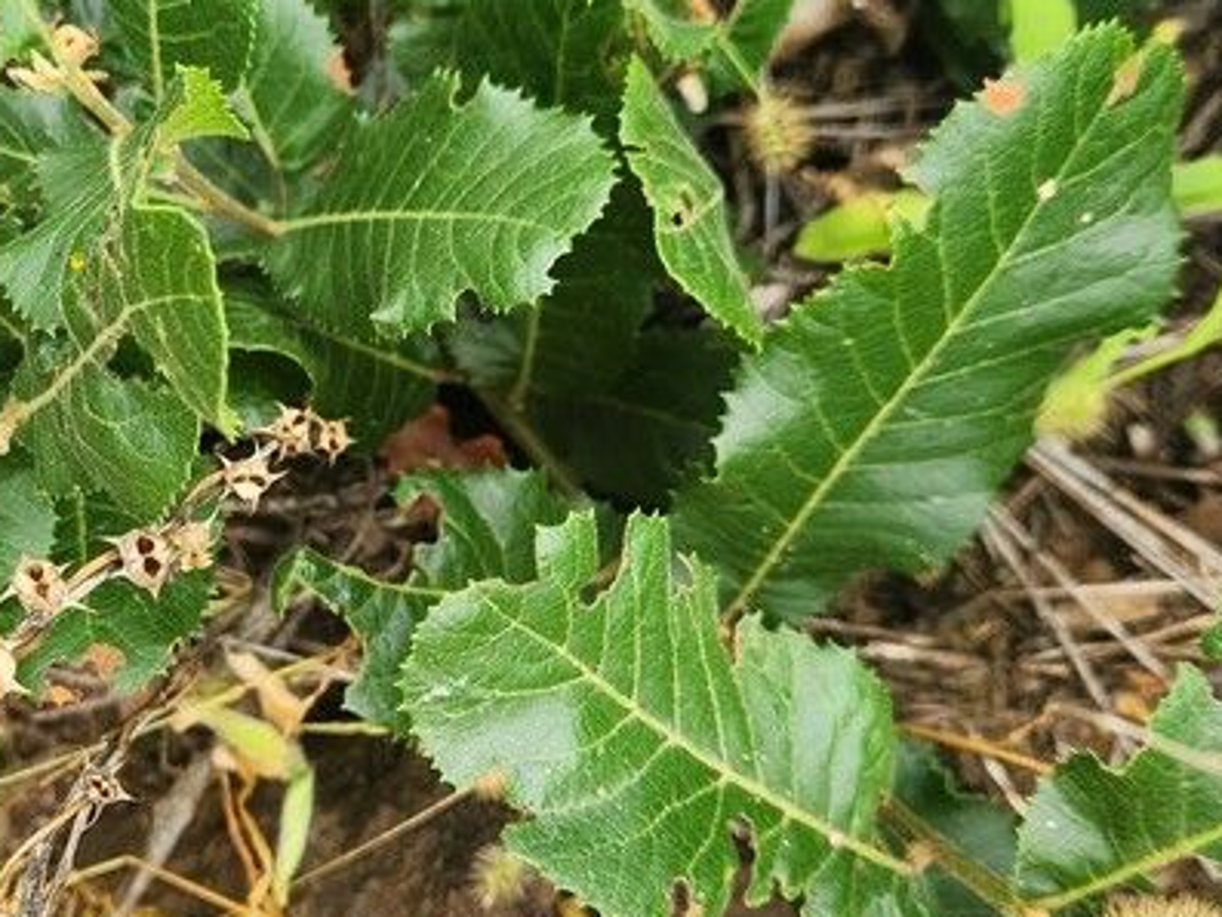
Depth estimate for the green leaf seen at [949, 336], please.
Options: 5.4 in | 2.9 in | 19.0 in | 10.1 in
19.0 in

